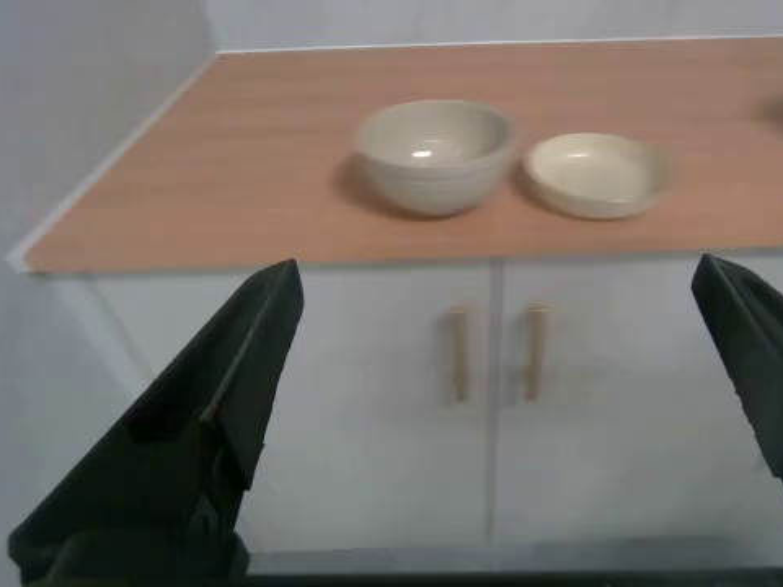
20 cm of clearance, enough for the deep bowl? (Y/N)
Y.
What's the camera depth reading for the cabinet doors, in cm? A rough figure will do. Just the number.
60
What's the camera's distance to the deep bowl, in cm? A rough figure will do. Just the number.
53
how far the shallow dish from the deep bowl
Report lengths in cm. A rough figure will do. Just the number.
17
